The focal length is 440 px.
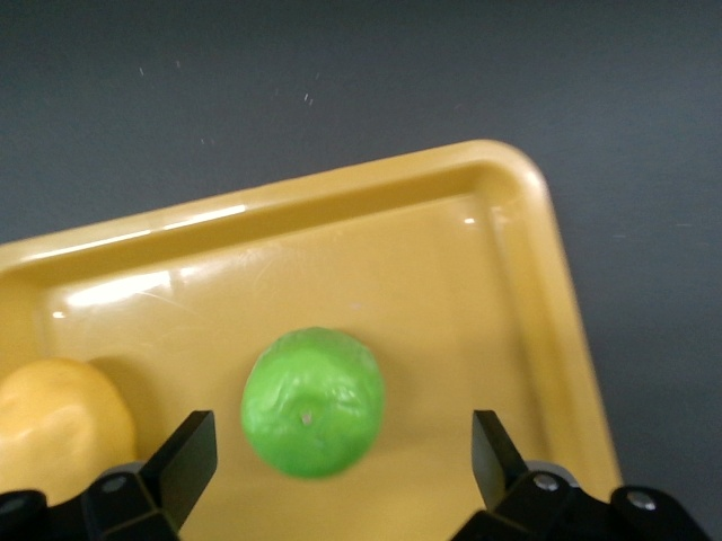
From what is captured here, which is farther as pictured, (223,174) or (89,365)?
(223,174)

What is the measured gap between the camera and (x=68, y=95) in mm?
270

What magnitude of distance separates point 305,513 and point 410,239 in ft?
0.578

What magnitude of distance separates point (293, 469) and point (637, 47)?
12.87 inches

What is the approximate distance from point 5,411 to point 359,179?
0.699 feet

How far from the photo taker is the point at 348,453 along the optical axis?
0.625ft

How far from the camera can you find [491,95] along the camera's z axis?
0.278m

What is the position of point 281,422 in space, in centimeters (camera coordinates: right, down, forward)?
(-3.5, 6.4, 18.5)

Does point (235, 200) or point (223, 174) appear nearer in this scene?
point (235, 200)

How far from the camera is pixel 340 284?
0.877 feet

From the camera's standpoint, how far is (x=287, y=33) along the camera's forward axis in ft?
0.909

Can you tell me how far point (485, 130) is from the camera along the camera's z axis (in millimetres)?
277

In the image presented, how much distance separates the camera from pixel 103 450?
8.59 inches

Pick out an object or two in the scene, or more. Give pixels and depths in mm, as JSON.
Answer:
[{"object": "potato", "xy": [55, 423], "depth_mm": 210}]

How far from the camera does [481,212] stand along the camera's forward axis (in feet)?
0.884

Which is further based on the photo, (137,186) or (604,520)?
(137,186)

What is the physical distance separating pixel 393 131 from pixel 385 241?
7.1 centimetres

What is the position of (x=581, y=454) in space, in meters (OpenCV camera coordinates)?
(0.121, 0.101, 0.240)
